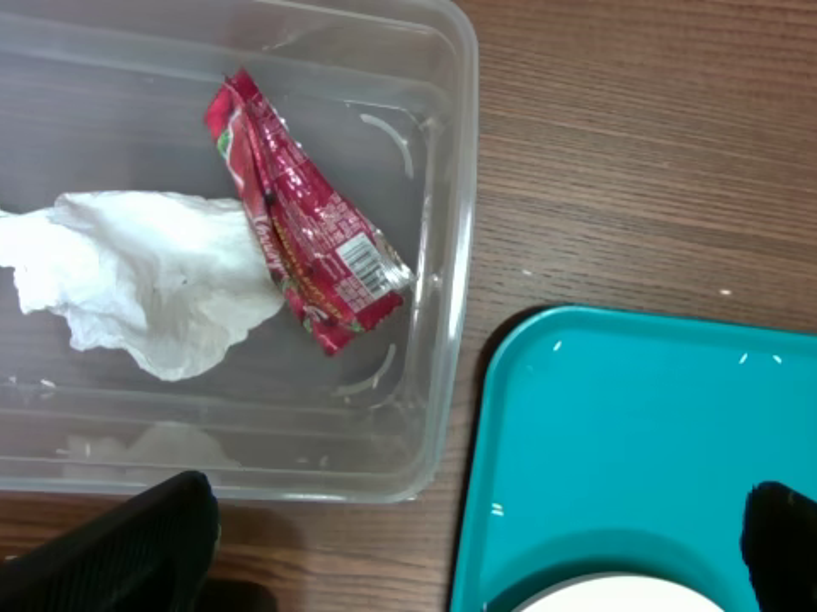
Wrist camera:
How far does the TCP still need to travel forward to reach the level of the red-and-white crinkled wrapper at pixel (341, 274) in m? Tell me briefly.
0.187 meters or so.
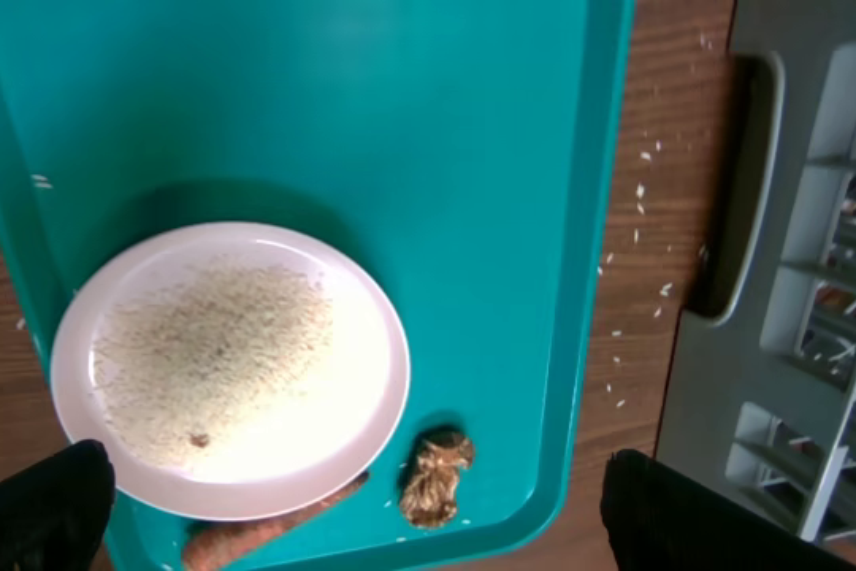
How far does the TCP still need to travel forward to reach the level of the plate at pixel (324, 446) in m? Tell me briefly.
0.173 meters or so.
